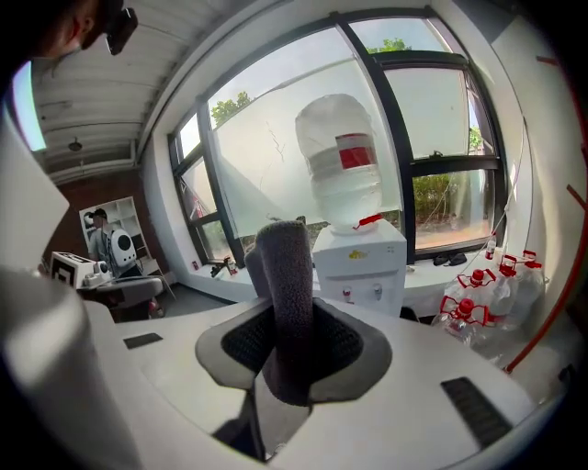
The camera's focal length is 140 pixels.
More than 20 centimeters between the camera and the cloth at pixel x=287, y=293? No.
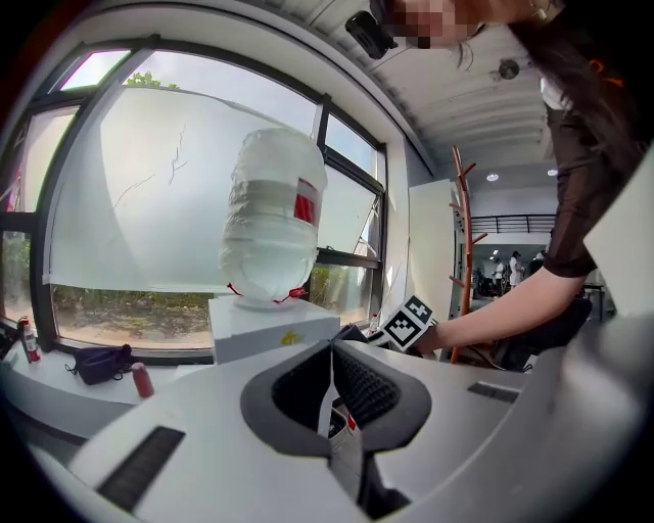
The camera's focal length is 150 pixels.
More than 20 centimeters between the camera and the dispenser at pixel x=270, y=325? Yes.
